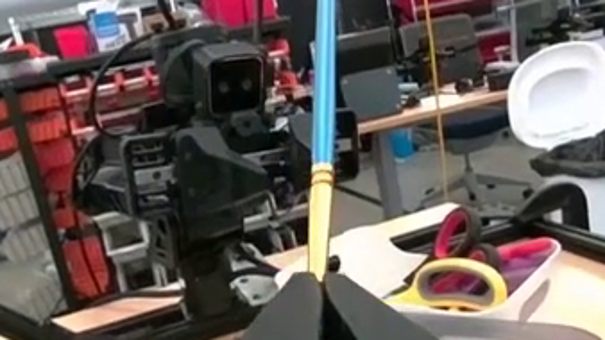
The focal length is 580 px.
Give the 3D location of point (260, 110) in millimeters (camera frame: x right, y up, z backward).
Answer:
(-33, 45, -445)

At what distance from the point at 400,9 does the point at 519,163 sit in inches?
81.20

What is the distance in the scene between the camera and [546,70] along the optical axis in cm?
216.3

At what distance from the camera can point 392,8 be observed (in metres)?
5.193

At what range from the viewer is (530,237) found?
680 mm

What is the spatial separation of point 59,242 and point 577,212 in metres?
2.257

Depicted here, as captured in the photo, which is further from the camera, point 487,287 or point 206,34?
point 206,34

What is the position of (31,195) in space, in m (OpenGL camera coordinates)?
(-1.210, -0.115, -2.482)

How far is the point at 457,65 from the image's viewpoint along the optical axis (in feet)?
10.301

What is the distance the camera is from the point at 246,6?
217.7 cm

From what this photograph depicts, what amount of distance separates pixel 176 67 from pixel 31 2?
190.91 inches

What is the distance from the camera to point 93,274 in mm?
2490

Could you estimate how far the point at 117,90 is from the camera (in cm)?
217.5

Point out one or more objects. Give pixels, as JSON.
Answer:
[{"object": "gold ferrule", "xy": [315, 237]}, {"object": "blue brush", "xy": [324, 33]}]

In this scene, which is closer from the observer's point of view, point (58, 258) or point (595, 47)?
point (595, 47)

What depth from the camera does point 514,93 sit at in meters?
2.138

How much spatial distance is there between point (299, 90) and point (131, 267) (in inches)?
39.36

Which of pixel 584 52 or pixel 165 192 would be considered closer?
pixel 165 192
